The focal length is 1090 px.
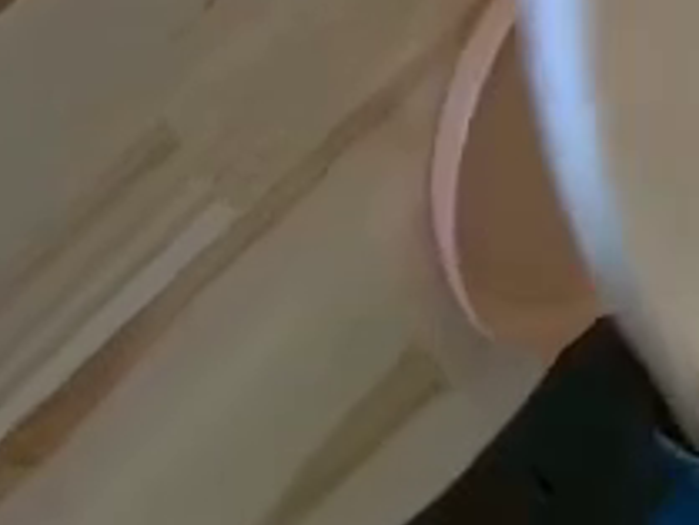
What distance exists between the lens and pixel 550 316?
422mm

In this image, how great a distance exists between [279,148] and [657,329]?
0.760 ft

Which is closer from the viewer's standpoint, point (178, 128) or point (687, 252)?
point (687, 252)

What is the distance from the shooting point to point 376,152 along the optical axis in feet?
1.115

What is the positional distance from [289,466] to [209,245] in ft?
0.318

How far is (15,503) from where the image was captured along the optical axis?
0.321 meters

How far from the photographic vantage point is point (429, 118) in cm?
34.6

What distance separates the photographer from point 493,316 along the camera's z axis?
394mm

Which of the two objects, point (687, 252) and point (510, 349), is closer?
point (687, 252)

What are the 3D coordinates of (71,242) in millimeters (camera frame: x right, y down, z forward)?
(-67, -6, 295)

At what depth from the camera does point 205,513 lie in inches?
14.44

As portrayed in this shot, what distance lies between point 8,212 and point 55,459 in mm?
78

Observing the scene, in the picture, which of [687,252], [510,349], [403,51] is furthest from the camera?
[510,349]

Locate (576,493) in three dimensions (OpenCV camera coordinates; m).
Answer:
(0.014, 0.015, 0.068)

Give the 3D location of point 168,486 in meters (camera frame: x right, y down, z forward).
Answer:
(-0.052, 0.067, 0.353)

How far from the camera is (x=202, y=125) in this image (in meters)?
0.300

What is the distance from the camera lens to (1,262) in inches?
11.25

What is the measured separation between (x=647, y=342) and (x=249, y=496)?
0.973 feet

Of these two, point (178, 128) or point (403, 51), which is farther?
point (403, 51)

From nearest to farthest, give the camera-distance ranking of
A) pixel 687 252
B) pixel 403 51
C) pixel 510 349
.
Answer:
pixel 687 252 < pixel 403 51 < pixel 510 349

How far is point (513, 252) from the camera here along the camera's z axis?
397 millimetres

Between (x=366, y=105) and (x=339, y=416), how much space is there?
114mm

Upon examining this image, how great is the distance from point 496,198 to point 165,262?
0.397ft
